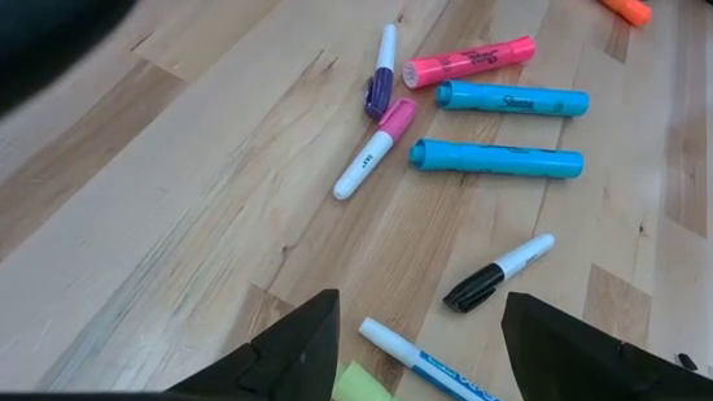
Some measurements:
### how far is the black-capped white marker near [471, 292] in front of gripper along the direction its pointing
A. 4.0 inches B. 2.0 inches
A.

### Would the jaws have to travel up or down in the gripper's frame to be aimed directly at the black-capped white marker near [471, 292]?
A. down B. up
A.

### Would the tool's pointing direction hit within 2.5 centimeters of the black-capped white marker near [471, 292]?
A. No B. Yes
A.

